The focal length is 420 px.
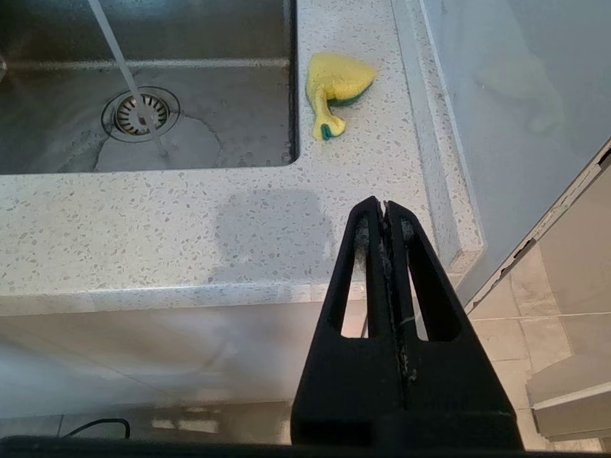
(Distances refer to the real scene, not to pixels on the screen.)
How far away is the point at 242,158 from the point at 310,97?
0.280m

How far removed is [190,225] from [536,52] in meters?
0.251

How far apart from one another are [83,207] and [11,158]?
0.419 metres

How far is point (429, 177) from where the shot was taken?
33.2 centimetres

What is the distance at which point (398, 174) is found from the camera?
13.60 inches

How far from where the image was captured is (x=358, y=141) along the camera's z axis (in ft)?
1.191

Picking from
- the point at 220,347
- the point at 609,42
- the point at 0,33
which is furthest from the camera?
the point at 0,33

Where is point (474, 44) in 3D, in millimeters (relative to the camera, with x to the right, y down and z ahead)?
(113, -124, 273)

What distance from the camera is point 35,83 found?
728 millimetres

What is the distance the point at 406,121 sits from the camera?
374mm

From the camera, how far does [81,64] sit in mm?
736

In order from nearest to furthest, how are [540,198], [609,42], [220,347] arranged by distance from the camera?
[609,42] < [540,198] < [220,347]

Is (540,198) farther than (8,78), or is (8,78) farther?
(8,78)

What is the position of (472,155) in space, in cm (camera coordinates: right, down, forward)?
(11.9, -5.2, 28.8)

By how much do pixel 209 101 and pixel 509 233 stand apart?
1.876 feet

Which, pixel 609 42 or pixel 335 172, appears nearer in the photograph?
pixel 609 42

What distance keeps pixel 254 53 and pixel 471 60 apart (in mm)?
525

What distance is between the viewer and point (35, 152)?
0.656m

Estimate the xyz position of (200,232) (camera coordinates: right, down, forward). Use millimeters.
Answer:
(-77, 2, 321)

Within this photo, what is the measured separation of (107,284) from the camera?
306 mm

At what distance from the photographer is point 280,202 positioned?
0.333m

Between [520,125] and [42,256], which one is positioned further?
[42,256]

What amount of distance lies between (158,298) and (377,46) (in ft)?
1.039
